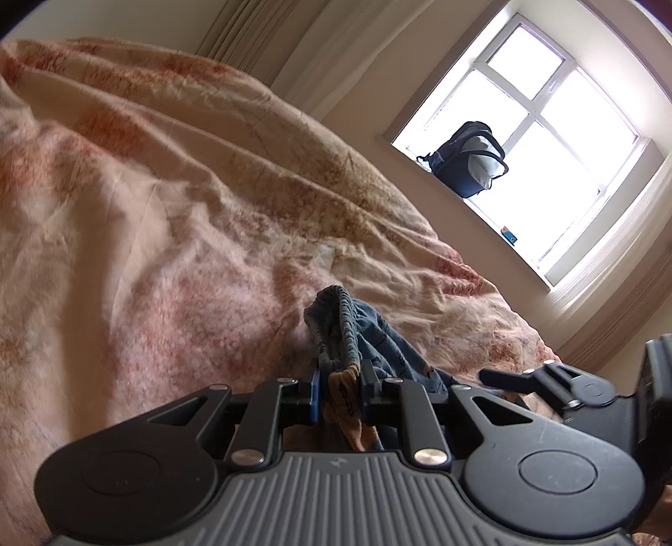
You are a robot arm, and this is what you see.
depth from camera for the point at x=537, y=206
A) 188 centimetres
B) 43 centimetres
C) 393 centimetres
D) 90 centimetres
A) 188 centimetres
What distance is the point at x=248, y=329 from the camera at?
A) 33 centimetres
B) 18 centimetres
B) 18 centimetres
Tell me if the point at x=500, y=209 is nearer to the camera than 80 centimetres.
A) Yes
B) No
B) No
